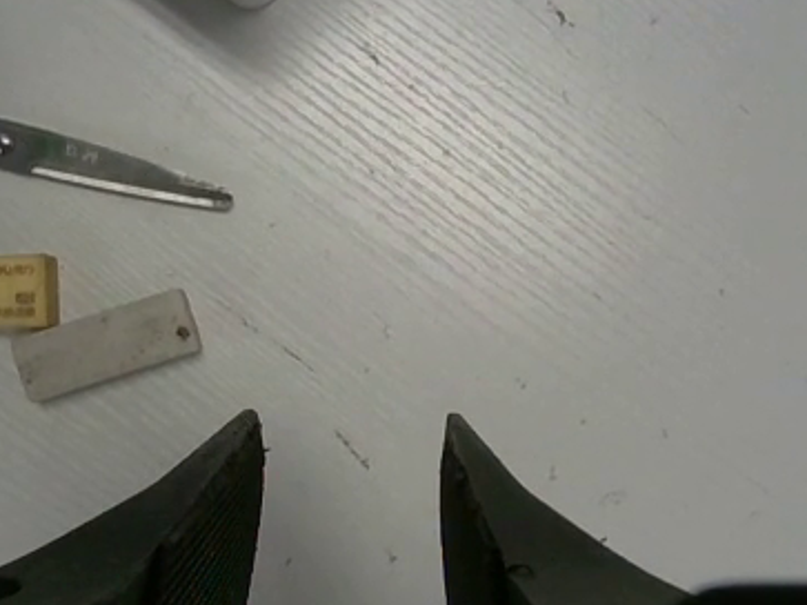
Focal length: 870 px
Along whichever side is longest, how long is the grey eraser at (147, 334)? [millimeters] approx. 55 mm
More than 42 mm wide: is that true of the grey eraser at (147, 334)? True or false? false
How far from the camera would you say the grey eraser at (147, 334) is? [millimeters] approx. 264 mm
